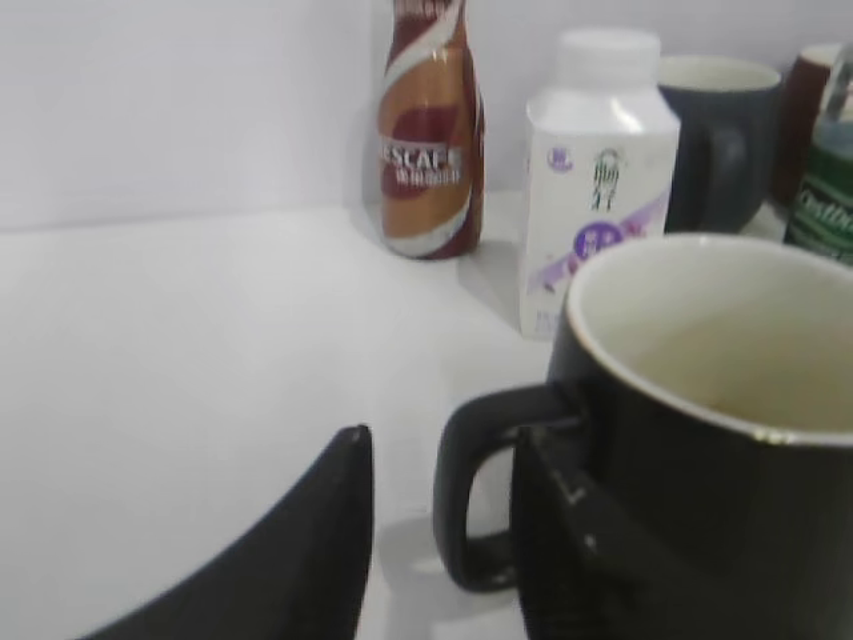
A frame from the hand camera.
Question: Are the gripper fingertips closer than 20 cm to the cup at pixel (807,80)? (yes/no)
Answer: No

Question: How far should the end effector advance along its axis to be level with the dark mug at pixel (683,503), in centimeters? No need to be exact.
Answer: 1 cm

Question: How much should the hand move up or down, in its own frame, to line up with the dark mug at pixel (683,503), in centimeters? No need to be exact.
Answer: Down: 1 cm

